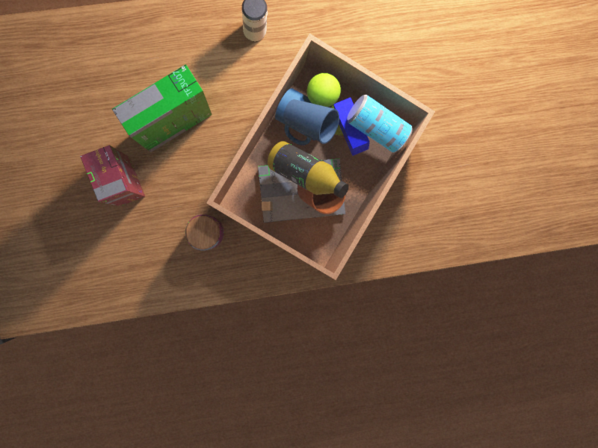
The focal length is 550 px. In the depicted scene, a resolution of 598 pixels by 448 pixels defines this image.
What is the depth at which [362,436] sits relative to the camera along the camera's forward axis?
2.030 meters

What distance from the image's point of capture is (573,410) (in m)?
2.092

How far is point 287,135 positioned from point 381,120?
24.1 centimetres

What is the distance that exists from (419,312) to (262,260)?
0.982 metres

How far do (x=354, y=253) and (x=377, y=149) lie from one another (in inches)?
9.77

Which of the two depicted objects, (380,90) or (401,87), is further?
(401,87)

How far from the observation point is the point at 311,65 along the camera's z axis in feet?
4.107

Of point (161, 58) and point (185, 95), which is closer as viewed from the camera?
point (185, 95)

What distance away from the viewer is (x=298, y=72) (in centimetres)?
124.1

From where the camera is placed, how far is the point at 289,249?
3.612 ft

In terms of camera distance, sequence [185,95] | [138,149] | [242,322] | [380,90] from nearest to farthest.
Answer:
[185,95]
[380,90]
[138,149]
[242,322]

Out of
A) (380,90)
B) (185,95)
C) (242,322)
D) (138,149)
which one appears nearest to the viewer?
(185,95)

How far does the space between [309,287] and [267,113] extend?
41.4 cm

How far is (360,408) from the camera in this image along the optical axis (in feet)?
6.664

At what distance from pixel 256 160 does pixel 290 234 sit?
0.189 metres

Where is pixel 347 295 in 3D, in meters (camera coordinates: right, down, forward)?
(0.181, 0.263, 2.034)

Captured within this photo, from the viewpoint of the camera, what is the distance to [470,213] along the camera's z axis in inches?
51.36

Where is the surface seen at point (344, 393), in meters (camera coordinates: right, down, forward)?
(0.166, 0.625, 2.028)

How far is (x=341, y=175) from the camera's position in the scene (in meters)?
1.249

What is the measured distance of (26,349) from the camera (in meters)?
1.945

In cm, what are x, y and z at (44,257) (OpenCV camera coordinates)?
(-56.7, 7.4, 123.0)

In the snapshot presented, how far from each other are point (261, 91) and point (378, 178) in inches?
13.21
